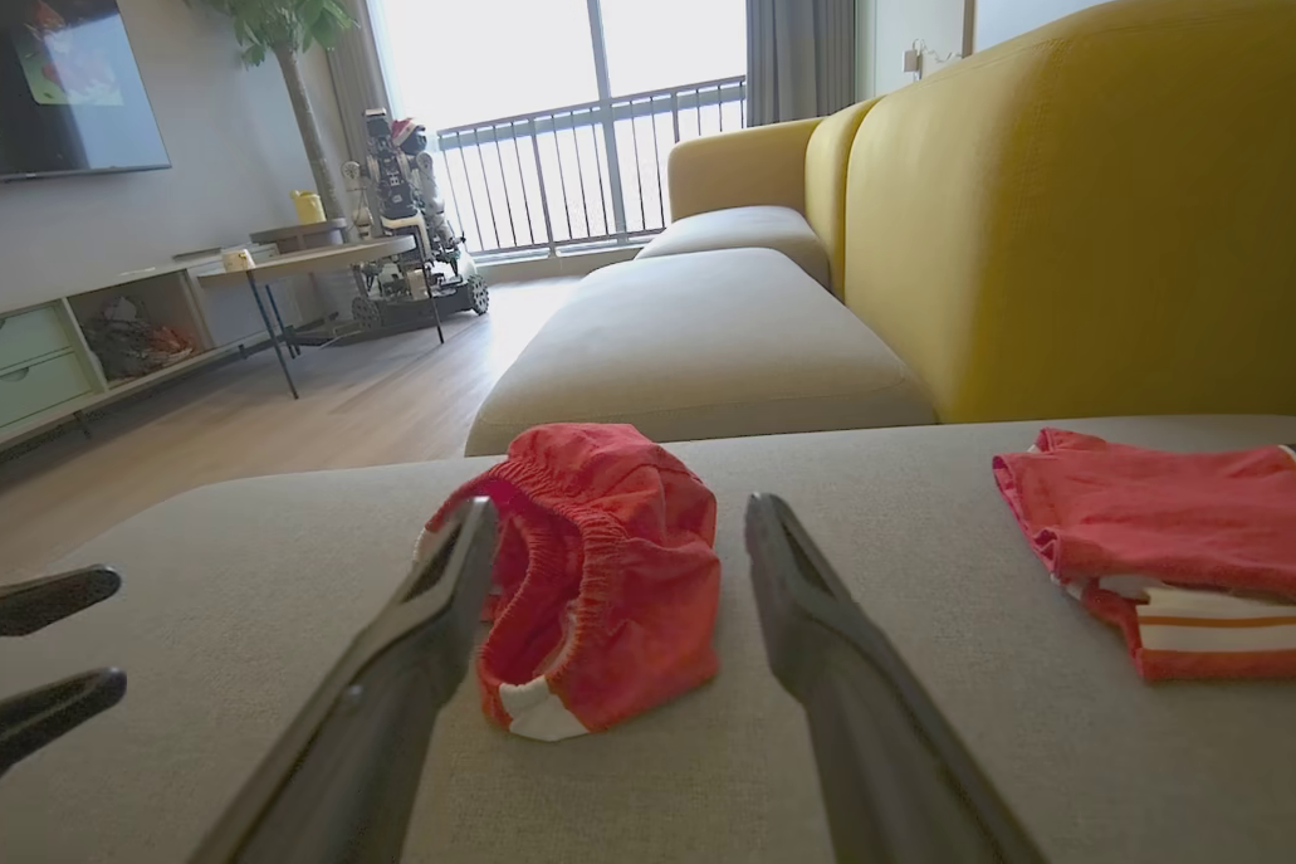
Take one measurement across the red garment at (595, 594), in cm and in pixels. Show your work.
True span ≈ 13.7 cm
Endpoints: (543, 426), (633, 714)
Apparent span = sqrt((633 - 543)^2 + (714 - 426)^2) = 302 px
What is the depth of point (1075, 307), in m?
0.577
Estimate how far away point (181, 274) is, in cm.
234.8
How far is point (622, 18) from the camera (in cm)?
374.0
